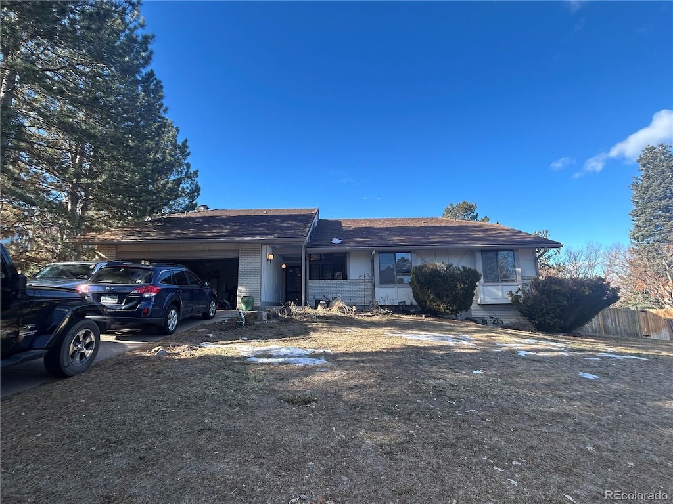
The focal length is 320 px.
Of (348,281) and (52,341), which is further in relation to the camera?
(348,281)

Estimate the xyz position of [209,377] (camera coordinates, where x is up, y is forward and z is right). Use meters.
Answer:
(-1.70, 4.31, -1.72)

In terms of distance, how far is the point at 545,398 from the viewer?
3951mm

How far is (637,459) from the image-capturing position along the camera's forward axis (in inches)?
105

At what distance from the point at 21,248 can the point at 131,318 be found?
10.5 meters

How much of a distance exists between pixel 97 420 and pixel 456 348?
6.02m

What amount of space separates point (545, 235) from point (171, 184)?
2664 cm

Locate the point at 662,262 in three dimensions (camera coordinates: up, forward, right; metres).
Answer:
(-0.78, 24.52, 25.05)

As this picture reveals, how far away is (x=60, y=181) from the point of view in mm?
12438

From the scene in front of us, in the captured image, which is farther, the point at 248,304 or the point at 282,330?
the point at 248,304

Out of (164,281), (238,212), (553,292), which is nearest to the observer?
(164,281)

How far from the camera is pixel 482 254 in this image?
1427 centimetres

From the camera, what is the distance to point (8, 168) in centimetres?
1002

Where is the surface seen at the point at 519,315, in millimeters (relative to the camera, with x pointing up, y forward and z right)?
(-2778, 13844, 7936)

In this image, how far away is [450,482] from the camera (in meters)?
2.26

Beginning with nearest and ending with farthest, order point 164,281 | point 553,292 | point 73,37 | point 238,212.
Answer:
point 164,281 < point 73,37 < point 553,292 < point 238,212

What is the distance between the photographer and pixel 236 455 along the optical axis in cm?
252

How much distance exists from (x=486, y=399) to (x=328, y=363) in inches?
91.2

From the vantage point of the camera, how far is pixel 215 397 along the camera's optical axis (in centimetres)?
366

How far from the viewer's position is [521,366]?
5426 millimetres

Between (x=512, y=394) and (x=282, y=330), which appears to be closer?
(x=512, y=394)

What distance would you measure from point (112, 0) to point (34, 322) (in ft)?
34.8

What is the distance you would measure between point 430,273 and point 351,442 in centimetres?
1004
